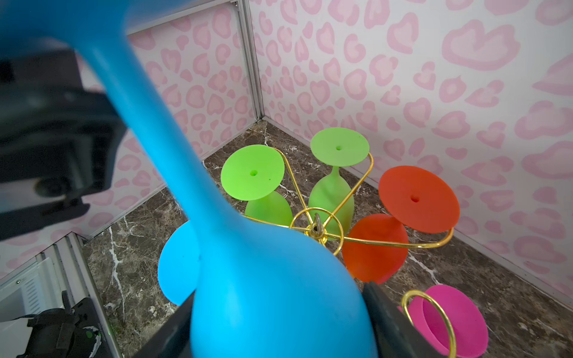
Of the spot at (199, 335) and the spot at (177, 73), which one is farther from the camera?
the spot at (177, 73)
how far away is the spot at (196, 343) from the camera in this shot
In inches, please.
2.5 inches
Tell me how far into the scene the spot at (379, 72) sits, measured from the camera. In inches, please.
18.3 inches
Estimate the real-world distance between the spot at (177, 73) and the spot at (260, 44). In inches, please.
11.0 inches
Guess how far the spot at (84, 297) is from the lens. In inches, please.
19.0 inches
